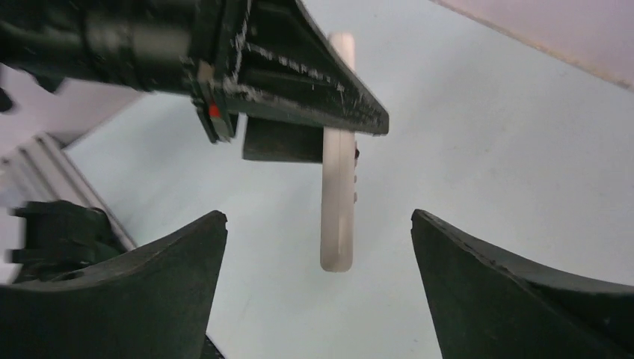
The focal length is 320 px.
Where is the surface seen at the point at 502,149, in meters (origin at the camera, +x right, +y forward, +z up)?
(0.278, 0.484, 0.048)

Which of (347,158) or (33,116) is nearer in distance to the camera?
(347,158)

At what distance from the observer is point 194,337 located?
0.368ft

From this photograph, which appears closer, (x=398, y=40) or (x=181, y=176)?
(x=181, y=176)

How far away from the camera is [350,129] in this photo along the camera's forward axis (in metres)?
0.159

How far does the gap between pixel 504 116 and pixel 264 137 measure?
455mm

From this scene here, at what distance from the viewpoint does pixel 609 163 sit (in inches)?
18.19

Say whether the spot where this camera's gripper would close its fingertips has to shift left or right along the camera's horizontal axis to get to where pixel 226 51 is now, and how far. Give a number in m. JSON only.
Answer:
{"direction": "left", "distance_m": 0.039}

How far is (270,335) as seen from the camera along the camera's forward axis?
389mm

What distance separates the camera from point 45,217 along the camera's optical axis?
1.071 ft

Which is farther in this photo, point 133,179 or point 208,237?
point 133,179

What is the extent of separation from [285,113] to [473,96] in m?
0.485

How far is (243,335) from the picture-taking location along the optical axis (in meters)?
0.391

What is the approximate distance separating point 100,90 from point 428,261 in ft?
2.194

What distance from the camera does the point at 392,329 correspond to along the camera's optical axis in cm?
38.2

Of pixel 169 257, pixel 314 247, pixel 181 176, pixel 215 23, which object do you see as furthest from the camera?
pixel 181 176

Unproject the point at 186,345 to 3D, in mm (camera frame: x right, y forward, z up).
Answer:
(-44, 106, -55)

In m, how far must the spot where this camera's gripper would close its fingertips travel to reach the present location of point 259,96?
0.060

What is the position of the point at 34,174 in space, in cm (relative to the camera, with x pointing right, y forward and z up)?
(-46.5, 51.9, 1.0)

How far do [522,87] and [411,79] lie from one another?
18.3 centimetres

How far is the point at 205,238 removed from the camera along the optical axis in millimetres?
123

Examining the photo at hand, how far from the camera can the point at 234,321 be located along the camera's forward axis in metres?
0.398

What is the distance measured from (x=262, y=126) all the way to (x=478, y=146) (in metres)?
0.394

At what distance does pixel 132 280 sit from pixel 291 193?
1.310ft

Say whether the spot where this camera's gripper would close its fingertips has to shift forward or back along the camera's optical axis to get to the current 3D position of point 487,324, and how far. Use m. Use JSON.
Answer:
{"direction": "back", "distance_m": 0.065}

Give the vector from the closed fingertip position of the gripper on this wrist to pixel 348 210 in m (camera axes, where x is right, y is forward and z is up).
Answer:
(0.014, 0.009, 0.003)

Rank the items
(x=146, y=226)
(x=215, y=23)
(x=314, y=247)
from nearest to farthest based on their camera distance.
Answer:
(x=215, y=23)
(x=314, y=247)
(x=146, y=226)
